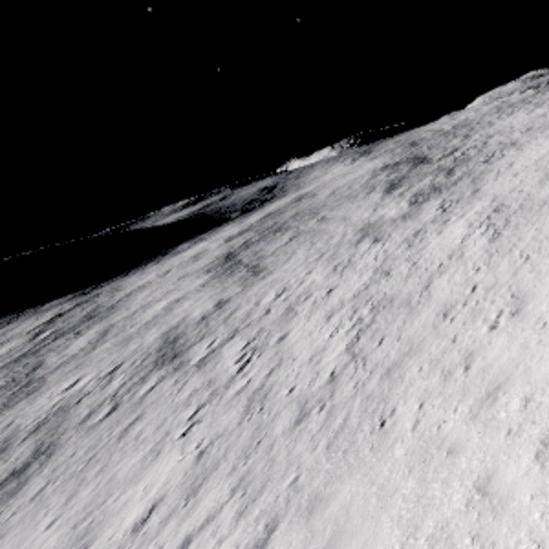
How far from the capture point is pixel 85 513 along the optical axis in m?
20.1

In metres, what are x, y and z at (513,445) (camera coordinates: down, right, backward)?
(2.58, 3.69, -9.12)

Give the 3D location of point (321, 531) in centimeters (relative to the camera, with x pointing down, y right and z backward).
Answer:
(437, 93, -1123)

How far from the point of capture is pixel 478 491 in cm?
893

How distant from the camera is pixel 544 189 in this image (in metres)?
19.6

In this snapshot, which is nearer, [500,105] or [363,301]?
[363,301]

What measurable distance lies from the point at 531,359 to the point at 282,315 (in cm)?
1582

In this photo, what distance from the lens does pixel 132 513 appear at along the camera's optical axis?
59.1 feet

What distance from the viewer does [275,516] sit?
42.1 feet

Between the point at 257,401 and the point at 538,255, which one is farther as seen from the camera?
the point at 257,401

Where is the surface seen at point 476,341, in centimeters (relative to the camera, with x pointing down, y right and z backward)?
(146, 454, -1297)

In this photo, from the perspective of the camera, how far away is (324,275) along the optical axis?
2802 cm

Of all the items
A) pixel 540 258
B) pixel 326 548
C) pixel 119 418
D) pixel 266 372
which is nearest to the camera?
pixel 326 548

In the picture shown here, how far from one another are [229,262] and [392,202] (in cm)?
1488

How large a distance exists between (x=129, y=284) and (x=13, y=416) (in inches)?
1072

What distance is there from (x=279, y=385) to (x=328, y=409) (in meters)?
3.94

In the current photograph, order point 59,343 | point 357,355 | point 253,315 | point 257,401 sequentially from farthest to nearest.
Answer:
point 59,343 > point 253,315 > point 257,401 > point 357,355

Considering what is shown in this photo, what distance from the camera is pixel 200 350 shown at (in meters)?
28.4

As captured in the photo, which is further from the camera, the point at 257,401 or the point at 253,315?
the point at 253,315

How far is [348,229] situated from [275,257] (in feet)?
20.0

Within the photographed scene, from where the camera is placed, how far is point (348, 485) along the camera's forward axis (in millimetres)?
11812

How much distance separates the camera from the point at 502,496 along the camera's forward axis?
8446mm

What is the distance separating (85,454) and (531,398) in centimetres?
1917
